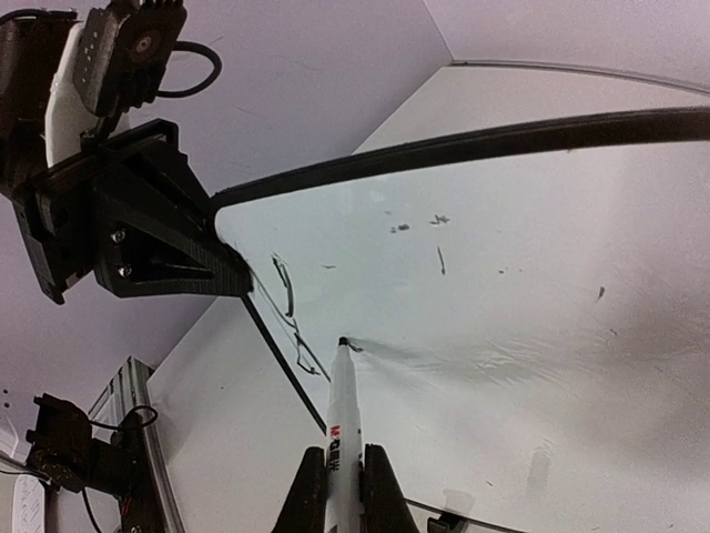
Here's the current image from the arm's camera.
the white marker at (344,429) camera range (inches): 4.1
depth order point (357,173) vs point (83,516) - farther: point (83,516)
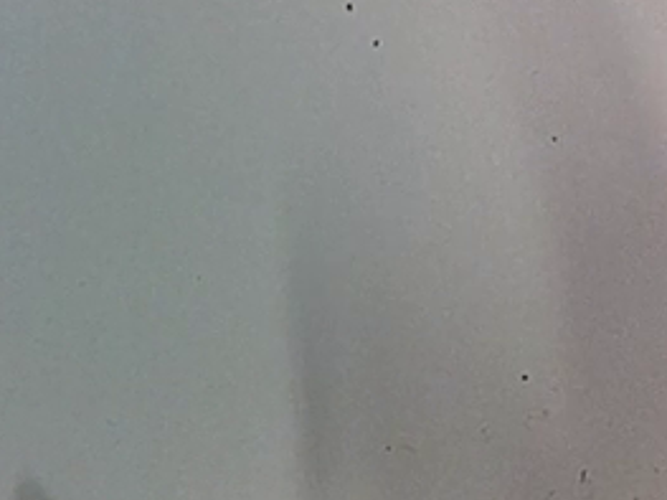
point (450,21) camera range (inches): 13.2
depth order point (267,166) vs point (635,323) - farther: point (267,166)
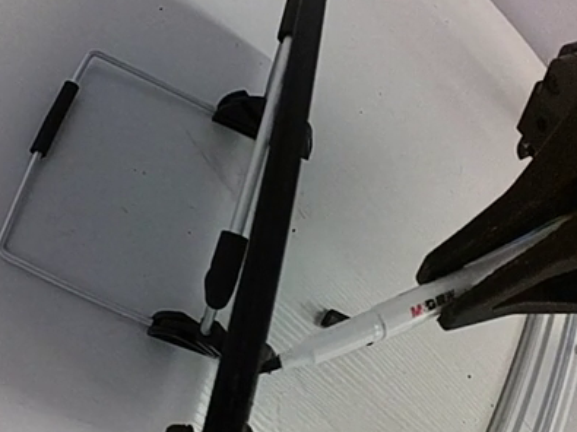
the whiteboard at (291,124) camera range (inches): 3.4
depth order the marker at (371,321) vs point (509,388) - farther: point (509,388)
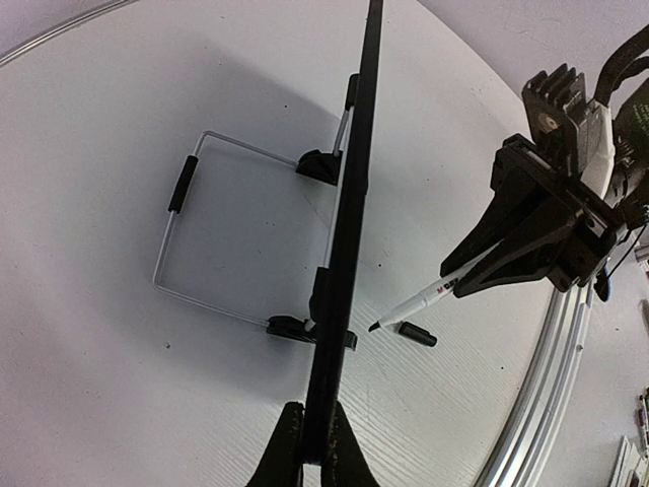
point (508,265) camera range (inches): 7.6
depth order point (351,19) vs point (16,195) - farther: point (351,19)
